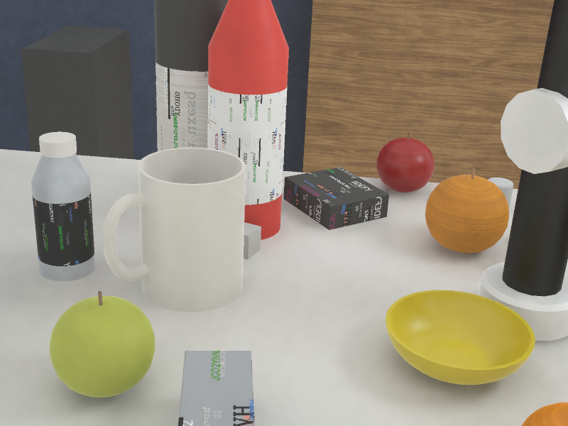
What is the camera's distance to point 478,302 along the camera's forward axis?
2.054ft

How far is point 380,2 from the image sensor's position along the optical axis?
8.098ft

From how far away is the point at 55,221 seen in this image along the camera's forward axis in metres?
0.66

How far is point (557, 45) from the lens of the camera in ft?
1.82

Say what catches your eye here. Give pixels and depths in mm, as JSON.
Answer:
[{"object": "box", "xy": [336, 197], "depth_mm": 813}, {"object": "bowl", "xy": [459, 336], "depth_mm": 621}]

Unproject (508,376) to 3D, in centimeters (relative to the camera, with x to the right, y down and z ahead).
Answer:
(16.9, 12.3, 58.2)

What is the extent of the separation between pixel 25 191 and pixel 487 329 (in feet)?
1.72

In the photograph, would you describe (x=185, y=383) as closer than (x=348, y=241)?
Yes

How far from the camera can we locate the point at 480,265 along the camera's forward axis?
74.6 cm

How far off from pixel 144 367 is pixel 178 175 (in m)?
0.21

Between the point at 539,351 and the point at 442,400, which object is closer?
the point at 442,400

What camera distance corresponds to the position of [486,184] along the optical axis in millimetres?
744

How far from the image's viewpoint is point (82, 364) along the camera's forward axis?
502 mm

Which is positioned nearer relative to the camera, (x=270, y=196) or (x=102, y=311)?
(x=102, y=311)

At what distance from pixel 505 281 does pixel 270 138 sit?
252 mm

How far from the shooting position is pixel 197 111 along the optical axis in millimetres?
777

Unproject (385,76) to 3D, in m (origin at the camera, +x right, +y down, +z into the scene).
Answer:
(0.338, -0.453, 2.562)

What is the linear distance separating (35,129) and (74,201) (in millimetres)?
1666
